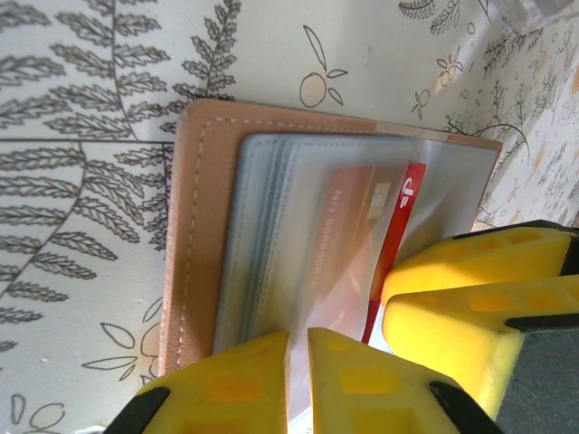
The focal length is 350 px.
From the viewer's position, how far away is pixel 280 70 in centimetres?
7.4

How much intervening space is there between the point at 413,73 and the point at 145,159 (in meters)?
0.08

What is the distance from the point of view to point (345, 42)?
8.4cm

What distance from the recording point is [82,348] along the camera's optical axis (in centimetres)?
6.8

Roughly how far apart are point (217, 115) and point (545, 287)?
0.312ft

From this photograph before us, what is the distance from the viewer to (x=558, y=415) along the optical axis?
8.3cm

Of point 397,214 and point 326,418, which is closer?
point 326,418

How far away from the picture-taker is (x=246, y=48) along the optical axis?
67mm

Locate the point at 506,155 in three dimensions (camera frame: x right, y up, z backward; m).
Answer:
(0.120, 0.035, -0.196)

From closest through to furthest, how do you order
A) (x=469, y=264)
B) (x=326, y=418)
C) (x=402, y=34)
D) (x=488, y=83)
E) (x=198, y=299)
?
(x=326, y=418)
(x=198, y=299)
(x=402, y=34)
(x=469, y=264)
(x=488, y=83)

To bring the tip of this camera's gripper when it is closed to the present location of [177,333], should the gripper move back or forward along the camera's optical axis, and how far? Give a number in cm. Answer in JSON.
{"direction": "back", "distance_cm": 1.8}

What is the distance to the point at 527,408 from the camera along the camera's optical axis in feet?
0.28

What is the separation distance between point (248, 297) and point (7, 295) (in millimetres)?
44

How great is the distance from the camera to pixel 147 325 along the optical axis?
0.250ft

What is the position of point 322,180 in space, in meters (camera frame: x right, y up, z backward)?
(0.007, 0.008, -0.080)

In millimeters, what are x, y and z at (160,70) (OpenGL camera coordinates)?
(-22, 25, -58)

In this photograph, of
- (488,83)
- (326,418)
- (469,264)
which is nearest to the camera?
(326,418)

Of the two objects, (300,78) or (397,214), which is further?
(397,214)

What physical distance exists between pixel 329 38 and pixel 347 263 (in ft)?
0.20

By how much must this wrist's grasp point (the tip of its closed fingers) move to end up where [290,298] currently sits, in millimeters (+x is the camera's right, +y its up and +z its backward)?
(-2, 14, 3)

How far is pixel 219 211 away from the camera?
0.07 metres

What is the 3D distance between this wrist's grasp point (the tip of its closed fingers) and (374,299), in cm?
4.5

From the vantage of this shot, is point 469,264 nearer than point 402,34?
No

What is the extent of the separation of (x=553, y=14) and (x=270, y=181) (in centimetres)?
13.9

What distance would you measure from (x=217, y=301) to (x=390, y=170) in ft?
0.19

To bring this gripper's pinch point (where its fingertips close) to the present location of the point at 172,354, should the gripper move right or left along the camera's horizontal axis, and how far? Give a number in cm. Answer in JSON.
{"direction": "left", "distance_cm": 2.8}

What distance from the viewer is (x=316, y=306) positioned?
0.10 metres
